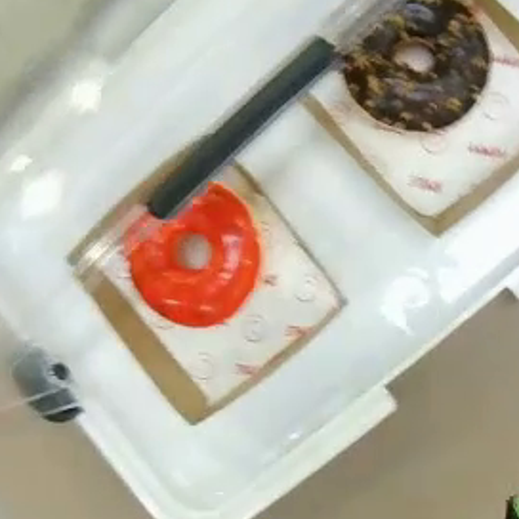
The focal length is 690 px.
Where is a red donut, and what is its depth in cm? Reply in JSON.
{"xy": [201, 298], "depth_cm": 42.1}
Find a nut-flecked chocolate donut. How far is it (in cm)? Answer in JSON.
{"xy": [403, 98], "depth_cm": 40.8}
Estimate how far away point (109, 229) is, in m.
0.44
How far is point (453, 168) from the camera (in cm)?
41.8
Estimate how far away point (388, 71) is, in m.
0.41
